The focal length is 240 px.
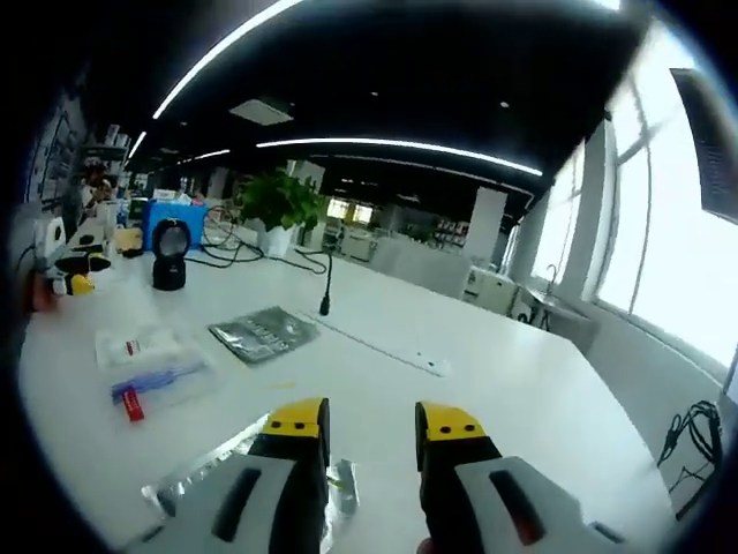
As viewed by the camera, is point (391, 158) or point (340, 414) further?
point (391, 158)

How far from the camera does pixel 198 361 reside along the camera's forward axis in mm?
216

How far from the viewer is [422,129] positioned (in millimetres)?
3179

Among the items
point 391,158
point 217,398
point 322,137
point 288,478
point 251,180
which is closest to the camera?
point 288,478

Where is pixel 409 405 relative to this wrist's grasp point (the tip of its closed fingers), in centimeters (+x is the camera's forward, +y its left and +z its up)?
(14.3, -2.1, -9.0)

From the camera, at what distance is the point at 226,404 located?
18.4cm

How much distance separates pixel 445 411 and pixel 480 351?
1.441ft

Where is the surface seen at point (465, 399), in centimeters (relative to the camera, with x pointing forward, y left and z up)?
(30.1, -11.4, -15.9)

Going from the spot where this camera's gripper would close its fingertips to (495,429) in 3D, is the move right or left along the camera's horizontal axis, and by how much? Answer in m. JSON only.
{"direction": "right", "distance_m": 0.128}

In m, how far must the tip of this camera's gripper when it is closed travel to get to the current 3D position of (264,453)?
0.085

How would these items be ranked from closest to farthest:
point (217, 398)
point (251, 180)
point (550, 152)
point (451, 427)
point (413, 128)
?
point (451, 427)
point (217, 398)
point (251, 180)
point (550, 152)
point (413, 128)

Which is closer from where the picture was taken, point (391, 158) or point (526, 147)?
point (526, 147)

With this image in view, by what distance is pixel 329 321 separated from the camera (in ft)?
1.470

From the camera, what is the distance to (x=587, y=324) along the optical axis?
1143 mm

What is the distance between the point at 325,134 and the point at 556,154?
397.2 cm

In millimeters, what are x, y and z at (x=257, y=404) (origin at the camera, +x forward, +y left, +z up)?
(202, 127, -120)

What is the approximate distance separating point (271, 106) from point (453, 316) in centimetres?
397.0

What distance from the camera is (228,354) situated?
0.258 metres

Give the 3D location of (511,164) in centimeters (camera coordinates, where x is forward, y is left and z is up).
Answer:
(318.6, -204.5, 193.6)

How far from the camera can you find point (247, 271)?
1.934 ft

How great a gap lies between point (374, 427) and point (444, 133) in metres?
3.900

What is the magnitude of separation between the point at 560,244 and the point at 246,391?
311.5 centimetres

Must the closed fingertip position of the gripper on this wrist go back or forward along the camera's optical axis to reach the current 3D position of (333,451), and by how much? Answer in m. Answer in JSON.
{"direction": "forward", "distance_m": 0.050}

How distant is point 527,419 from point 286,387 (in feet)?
1.064

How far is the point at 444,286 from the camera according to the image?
1.003m

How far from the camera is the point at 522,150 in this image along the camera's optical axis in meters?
2.748

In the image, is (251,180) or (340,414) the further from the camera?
(251,180)
